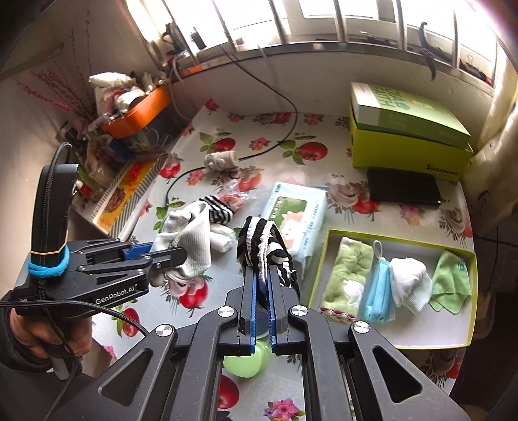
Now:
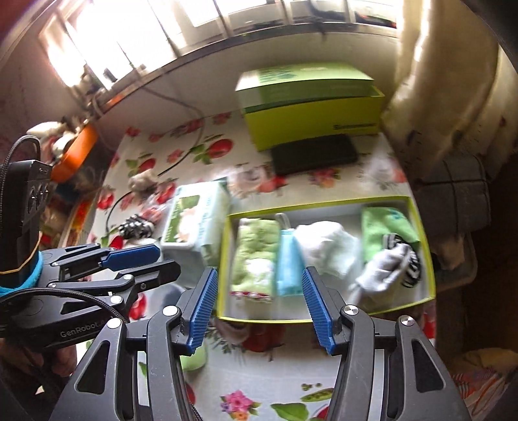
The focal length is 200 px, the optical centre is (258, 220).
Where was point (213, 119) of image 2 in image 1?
[304, 117]
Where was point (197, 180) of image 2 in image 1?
[288, 178]
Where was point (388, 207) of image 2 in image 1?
[458, 257]
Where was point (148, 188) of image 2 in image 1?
[226, 170]
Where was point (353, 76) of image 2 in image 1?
[456, 127]
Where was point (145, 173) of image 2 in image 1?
[227, 154]
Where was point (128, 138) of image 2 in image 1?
[206, 110]
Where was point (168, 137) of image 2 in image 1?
[250, 121]
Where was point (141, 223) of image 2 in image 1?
[220, 208]
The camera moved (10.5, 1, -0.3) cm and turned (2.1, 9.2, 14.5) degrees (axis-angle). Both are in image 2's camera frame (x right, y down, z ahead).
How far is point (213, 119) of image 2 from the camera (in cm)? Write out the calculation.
In image 1: (304, 117)
Lens distortion: too large to triangulate
Depth ≈ 51.5 cm
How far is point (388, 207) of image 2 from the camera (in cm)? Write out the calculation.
In image 1: (458, 257)
Lens distortion: too large to triangulate
Depth ≈ 24.4 cm
